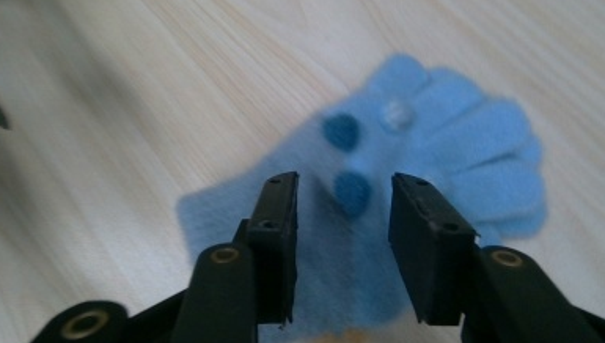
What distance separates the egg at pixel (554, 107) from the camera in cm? I can't tell, because I don't see any egg.
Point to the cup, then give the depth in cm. I can't tell, because I don't see any cup.
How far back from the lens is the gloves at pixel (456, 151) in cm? 13.2 cm
